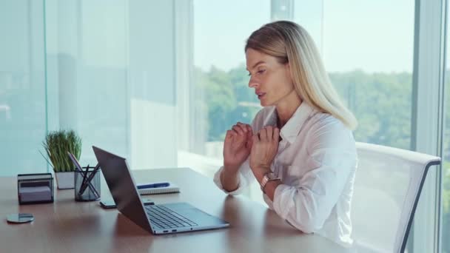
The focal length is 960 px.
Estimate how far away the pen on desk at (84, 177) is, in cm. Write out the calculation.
Edges: (85, 167), (82, 195)
True size across the view ≈ 9.8 cm
Size in pixels = sqrt((85 - 82)^2 + (195 - 167)^2) = 28 px
Depth = focal length * true size / size in pixels = 960 * 9.8 / 28 = 336.0 cm
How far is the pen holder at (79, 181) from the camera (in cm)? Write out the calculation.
Edges: (89, 166), (89, 201)
True size across the view ≈ 12.1 cm
Size in pixels = 201 - 166 = 35 px
Depth = focal length * true size / size in pixels = 960 * 12.1 / 35 = 331.9 cm
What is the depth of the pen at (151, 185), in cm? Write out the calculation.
Edges: (136, 186), (170, 184)
True size across the view ≈ 12.3 cm
Size in pixels = sqrt((170 - 136)^2 + (186 - 184)^2) = 34 px
Depth = focal length * true size / size in pixels = 960 * 12.3 / 34 = 347.3 cm
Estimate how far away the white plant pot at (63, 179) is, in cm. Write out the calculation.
Edges: (55, 179), (74, 179)
True size across the view ≈ 7.2 cm
Size in pixels = 74 - 55 = 19 px
Depth = focal length * true size / size in pixels = 960 * 7.2 / 19 = 363.8 cm
